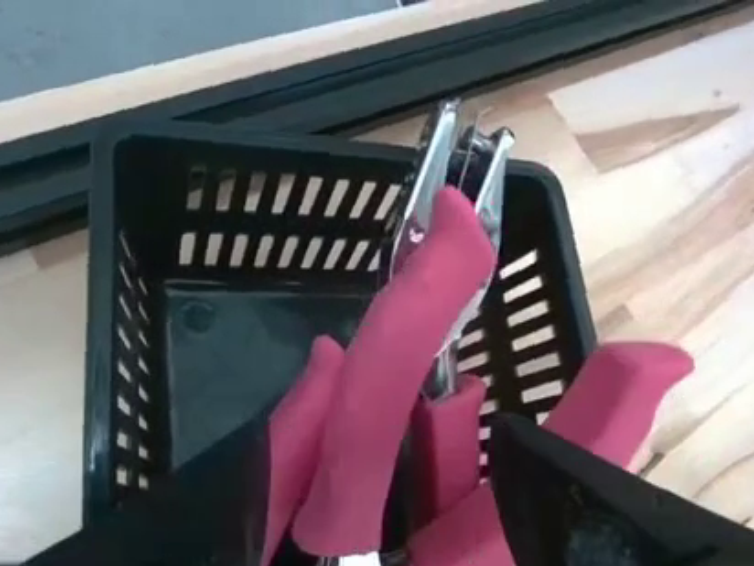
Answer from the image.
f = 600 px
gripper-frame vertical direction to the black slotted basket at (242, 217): Up
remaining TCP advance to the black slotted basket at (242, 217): 0.057 m
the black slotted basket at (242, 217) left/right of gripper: Left
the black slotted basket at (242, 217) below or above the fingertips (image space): Above
